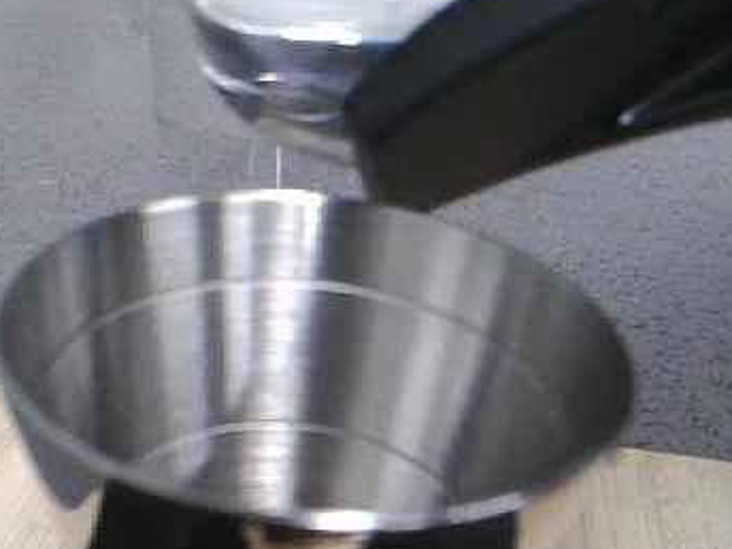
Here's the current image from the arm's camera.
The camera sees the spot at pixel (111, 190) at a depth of 49.3 centimeters.
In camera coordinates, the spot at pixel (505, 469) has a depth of 9.4 centimeters.
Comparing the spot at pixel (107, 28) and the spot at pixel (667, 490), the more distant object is the spot at pixel (107, 28).
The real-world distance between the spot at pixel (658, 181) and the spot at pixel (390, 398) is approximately 47.4 centimeters.
